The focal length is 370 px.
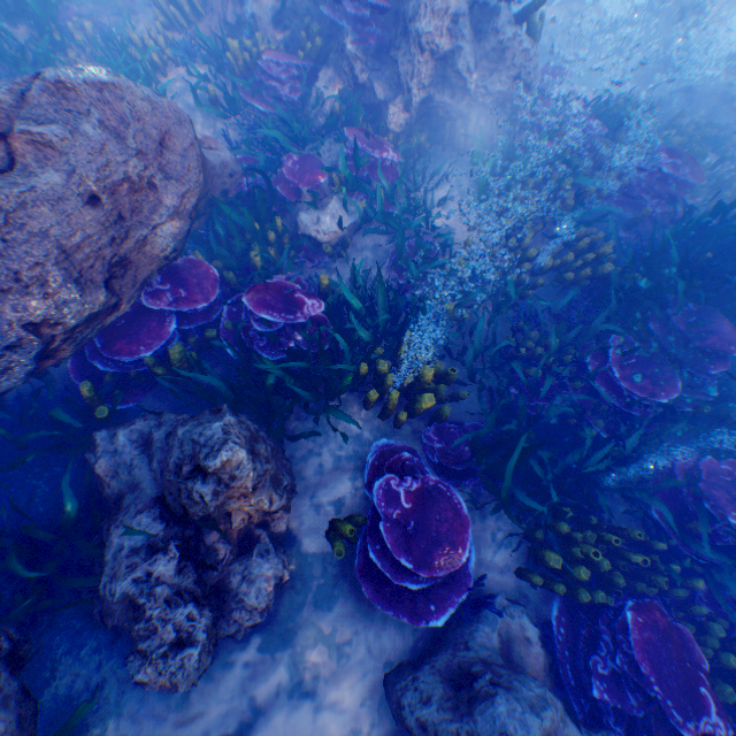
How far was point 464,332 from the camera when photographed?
564cm

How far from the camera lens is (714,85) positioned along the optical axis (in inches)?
406

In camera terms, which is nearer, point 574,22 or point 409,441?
point 409,441

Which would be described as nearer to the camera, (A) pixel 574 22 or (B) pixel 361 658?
(B) pixel 361 658

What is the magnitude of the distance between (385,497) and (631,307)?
501 cm

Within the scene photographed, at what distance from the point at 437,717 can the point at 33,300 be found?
523 centimetres

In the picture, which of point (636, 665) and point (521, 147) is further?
point (521, 147)

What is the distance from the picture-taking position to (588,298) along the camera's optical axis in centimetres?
586

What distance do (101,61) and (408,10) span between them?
19.2ft

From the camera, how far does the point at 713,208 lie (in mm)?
5805

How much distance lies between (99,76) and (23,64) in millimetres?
4902

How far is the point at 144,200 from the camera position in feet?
13.3

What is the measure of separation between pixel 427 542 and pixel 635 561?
2799 mm

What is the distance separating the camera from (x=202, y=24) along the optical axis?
25.5ft

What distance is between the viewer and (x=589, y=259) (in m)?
5.53

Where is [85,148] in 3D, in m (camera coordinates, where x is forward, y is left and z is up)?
(3.55, 2.72, 2.11)

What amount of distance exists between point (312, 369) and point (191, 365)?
1610 mm

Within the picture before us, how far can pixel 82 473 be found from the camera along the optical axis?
3.96m

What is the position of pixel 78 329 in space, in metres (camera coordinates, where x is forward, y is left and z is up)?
(3.78, 2.97, 0.40)

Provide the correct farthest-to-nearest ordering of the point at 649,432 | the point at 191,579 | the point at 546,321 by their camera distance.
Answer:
1. the point at 546,321
2. the point at 649,432
3. the point at 191,579

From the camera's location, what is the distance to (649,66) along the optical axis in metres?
12.8

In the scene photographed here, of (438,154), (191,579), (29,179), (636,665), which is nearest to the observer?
(191,579)

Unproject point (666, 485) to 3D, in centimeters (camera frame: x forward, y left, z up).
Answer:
(496, -402, -159)
